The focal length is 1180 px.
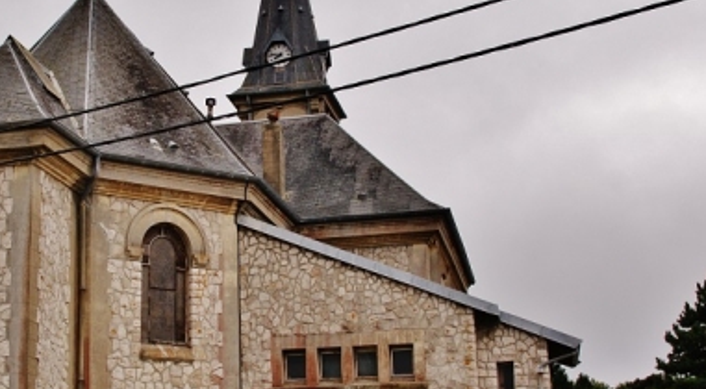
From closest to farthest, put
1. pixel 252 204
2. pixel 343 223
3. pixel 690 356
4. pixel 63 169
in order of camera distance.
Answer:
pixel 63 169 → pixel 252 204 → pixel 343 223 → pixel 690 356

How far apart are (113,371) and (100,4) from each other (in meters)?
9.94

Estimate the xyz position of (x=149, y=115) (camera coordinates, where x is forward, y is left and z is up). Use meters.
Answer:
(26.04, 4.53, 1.76)

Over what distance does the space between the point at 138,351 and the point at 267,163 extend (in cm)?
1027

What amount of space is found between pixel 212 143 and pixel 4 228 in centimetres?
702

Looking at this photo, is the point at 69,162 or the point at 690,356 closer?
the point at 69,162

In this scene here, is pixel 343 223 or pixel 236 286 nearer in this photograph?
pixel 236 286

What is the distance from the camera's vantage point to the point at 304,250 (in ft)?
84.9

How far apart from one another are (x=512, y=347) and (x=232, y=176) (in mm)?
6932

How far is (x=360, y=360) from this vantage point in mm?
25225

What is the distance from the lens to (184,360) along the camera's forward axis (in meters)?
24.2

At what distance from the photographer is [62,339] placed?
72.2ft

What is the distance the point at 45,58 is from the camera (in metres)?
26.8

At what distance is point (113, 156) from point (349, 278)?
19.0ft

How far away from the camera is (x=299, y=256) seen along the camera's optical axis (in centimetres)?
2588

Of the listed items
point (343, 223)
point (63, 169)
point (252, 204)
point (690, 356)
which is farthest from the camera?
point (690, 356)

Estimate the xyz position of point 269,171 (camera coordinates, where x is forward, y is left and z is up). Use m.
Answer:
(32.66, 2.31, 0.64)

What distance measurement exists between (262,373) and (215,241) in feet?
9.83

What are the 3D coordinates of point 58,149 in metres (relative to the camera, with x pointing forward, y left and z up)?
(21.84, 5.53, 0.86)

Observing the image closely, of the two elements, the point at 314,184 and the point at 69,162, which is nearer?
the point at 69,162

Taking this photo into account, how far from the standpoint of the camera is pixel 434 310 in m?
25.0

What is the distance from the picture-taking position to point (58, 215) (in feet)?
73.2

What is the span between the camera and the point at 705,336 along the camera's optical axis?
71060 mm
